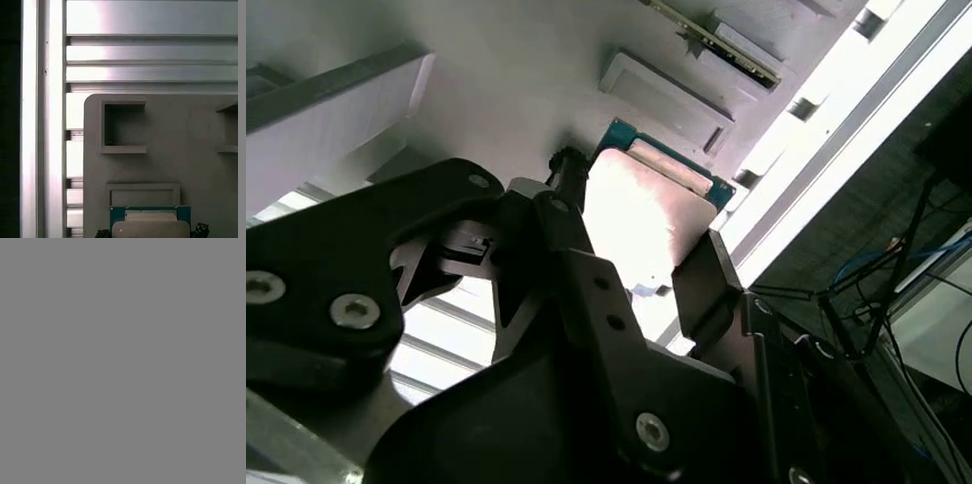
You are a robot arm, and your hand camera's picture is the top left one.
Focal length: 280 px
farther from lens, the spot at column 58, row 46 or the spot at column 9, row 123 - The spot at column 9, row 123.
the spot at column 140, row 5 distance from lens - 0.240 m.
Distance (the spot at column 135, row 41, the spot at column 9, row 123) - 0.956 m.
